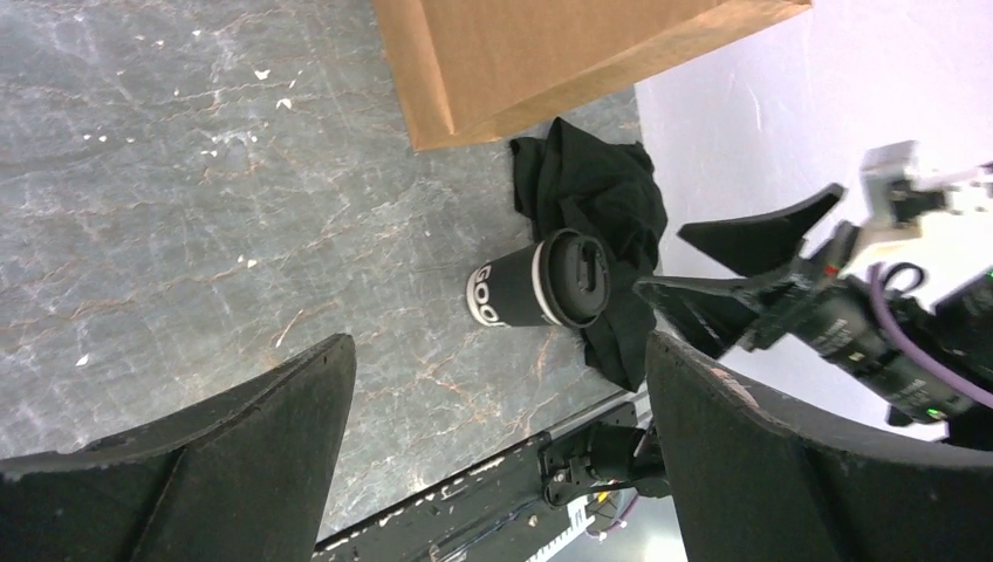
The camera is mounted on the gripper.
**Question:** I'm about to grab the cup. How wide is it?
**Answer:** 7.2 cm.

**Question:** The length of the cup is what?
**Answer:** 13.3 cm.

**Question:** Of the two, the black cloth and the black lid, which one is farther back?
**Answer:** The black cloth.

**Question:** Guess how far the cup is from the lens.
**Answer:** 42.8 cm.

